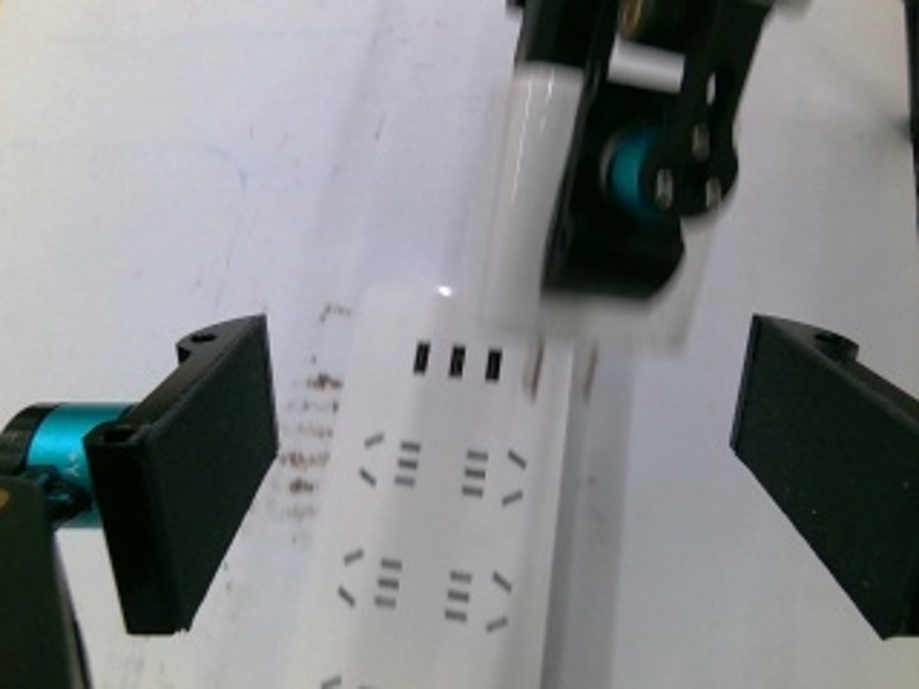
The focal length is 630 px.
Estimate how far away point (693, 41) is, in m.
0.14
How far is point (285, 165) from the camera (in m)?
0.31
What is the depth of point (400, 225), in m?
0.29
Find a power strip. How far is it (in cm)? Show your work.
Pixel: (446, 515)
Opposite edges: (329, 482), (554, 505)
Span in pixels = √((554 - 329)² + (505 - 482)²) = 226 px
Actual span ≈ 8.3 cm
Distance from the camera = focal length × actual span / span in pixels = 630 × 8.3 / 226 = 23.1 cm
